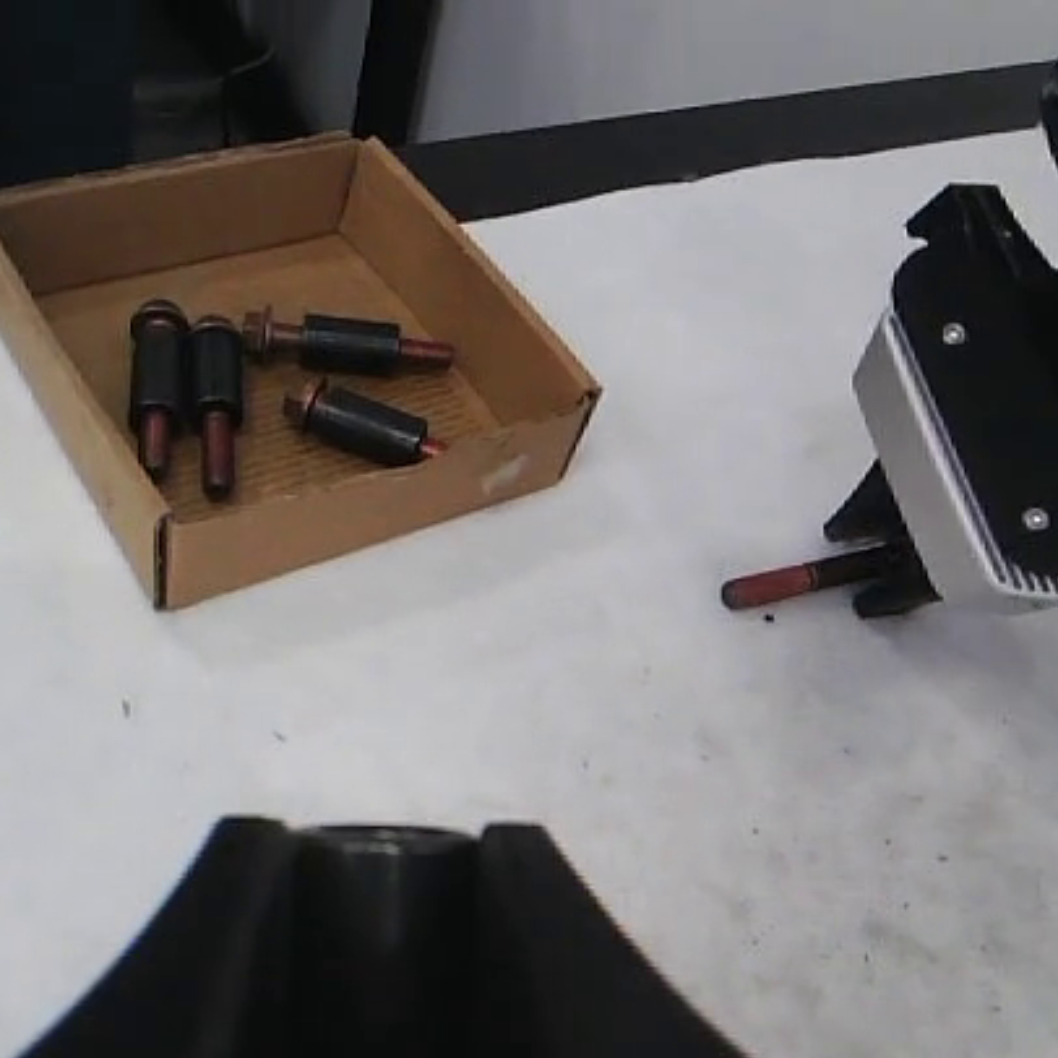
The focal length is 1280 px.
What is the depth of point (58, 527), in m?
0.39
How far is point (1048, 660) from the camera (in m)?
0.41
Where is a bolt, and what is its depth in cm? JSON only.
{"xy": [809, 577], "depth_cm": 41.1}
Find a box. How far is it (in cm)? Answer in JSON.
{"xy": [366, 509], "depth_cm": 38.4}
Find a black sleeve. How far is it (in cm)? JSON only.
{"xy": [371, 1046], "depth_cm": 10.8}
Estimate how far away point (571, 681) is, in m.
0.38
